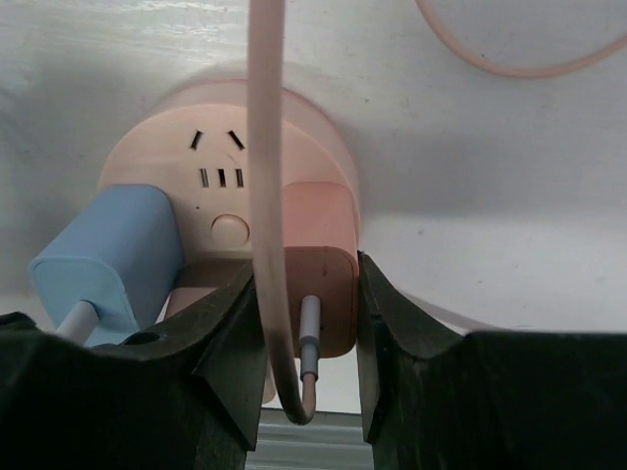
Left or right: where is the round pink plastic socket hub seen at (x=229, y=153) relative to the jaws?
left
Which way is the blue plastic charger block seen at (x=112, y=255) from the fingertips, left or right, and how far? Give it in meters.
left: 0.057m
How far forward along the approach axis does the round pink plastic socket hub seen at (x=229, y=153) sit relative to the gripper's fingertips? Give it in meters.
roughly 0.025m
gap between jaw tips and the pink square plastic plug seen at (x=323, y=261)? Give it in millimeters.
roughly 31mm
